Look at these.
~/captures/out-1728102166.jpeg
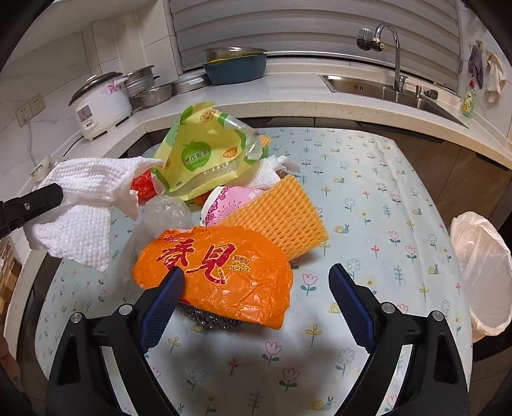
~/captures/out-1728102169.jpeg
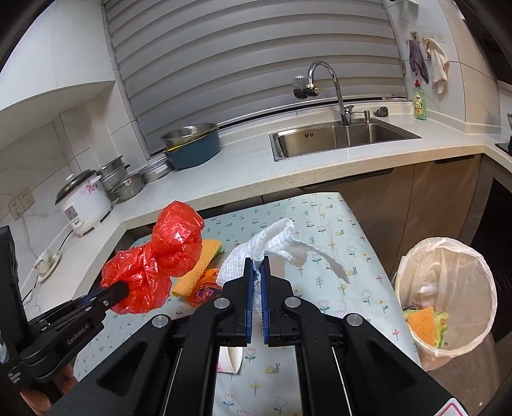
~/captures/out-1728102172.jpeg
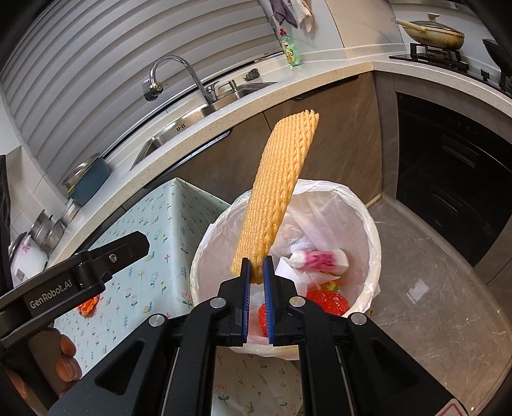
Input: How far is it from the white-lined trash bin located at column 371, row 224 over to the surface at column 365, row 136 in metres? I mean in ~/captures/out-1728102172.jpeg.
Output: about 0.681 m
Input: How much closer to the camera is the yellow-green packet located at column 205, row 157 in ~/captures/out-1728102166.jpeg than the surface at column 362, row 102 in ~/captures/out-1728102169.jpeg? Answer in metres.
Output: 0.602 m
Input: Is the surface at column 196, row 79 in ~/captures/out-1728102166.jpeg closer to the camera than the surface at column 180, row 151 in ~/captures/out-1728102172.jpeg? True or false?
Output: false
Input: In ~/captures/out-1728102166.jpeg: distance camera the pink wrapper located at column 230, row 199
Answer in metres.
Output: about 0.228 m
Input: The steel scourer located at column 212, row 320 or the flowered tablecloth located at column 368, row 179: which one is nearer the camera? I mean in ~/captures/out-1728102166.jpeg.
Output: the steel scourer
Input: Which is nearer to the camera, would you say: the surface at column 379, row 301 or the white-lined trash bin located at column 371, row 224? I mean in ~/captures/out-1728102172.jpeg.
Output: the white-lined trash bin located at column 371, row 224
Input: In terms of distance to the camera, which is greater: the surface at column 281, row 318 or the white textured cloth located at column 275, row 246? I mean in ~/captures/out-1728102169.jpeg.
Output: the white textured cloth located at column 275, row 246
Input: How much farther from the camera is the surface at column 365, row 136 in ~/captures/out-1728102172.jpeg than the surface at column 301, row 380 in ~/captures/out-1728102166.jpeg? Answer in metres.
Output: 0.569 m
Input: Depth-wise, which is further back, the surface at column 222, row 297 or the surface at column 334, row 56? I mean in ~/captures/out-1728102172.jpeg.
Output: the surface at column 334, row 56
